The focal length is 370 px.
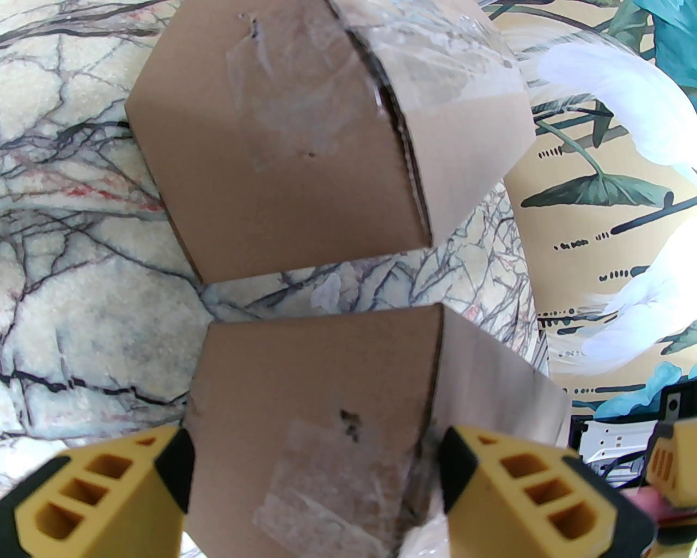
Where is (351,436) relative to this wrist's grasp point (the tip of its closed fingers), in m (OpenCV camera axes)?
(0.015, 0.001, 0.000)

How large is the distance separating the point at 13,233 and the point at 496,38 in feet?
1.095

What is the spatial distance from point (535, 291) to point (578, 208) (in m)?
0.211

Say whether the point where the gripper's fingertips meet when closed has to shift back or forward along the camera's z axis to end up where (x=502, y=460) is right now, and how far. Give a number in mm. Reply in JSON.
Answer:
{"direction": "back", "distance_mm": 24}

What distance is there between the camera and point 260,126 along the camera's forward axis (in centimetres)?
12.3

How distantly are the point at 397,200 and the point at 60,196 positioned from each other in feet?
0.614

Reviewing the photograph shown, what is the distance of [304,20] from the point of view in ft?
0.294

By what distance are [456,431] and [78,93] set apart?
0.875 feet

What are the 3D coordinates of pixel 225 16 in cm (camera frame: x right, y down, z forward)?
(-3.4, -9.3, 10.6)

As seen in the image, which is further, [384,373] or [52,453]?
[52,453]

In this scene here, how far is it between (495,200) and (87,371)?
614 millimetres

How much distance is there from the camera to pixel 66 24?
0.542 ft

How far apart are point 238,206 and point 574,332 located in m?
0.794

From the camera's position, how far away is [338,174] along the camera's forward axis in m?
0.111

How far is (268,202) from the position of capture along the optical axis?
0.141 m

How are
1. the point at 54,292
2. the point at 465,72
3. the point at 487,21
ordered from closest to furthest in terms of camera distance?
the point at 465,72 → the point at 54,292 → the point at 487,21

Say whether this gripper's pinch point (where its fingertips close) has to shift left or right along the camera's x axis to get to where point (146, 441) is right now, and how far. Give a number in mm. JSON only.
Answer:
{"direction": "left", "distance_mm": 39}

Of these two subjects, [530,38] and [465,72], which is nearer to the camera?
[465,72]

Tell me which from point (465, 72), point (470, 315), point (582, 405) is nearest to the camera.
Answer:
point (465, 72)

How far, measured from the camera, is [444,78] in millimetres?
114

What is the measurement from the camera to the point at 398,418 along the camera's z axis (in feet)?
0.280

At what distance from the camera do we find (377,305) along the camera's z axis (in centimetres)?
32.5

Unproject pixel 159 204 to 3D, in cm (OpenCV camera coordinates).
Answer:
(-9.8, -4.0, 21.1)

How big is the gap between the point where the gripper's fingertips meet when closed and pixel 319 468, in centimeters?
1.5

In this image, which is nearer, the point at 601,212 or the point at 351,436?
the point at 351,436

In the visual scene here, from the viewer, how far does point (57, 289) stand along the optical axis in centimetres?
16.3

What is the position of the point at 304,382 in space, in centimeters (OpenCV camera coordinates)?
(-0.4, 3.8, 11.6)
